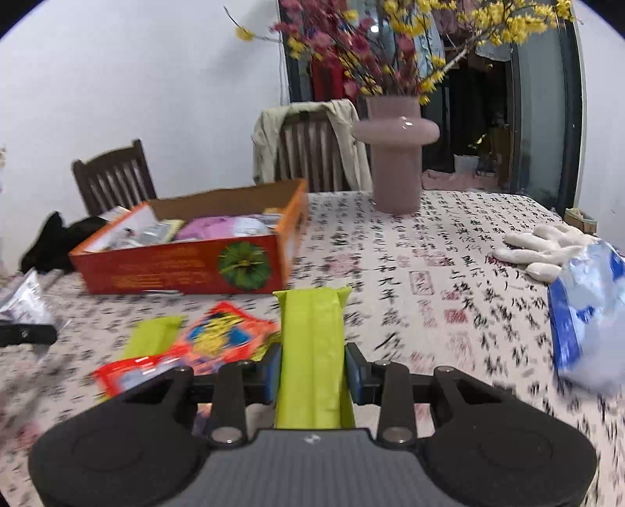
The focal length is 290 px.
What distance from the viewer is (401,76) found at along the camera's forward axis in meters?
0.359

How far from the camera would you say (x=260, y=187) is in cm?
46.3

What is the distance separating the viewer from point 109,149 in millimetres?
891

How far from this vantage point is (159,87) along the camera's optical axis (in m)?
1.124

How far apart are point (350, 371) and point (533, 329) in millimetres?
219

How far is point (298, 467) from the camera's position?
0.148 ft

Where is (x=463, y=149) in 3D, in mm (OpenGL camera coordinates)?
(1864, 1647, -3009)

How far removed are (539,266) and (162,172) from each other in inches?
61.58

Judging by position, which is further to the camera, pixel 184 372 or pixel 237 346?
pixel 237 346

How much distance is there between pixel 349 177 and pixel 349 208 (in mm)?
816

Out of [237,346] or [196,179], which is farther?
[196,179]

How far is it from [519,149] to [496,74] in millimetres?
1875

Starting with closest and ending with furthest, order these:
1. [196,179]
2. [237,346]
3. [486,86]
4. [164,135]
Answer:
[237,346] < [164,135] < [196,179] < [486,86]

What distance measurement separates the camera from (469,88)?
255.8cm

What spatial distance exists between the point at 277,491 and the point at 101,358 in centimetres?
29.7

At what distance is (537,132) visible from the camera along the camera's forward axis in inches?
59.10

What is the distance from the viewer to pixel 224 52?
136.3cm

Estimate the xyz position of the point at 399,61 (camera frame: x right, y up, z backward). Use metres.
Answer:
(0.133, 0.344, -0.343)

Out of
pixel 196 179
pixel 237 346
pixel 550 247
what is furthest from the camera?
pixel 196 179

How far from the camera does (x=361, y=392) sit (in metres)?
0.092

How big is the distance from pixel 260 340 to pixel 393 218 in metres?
0.328

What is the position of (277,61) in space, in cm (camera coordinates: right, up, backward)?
(-23.3, 141.7, -146.4)
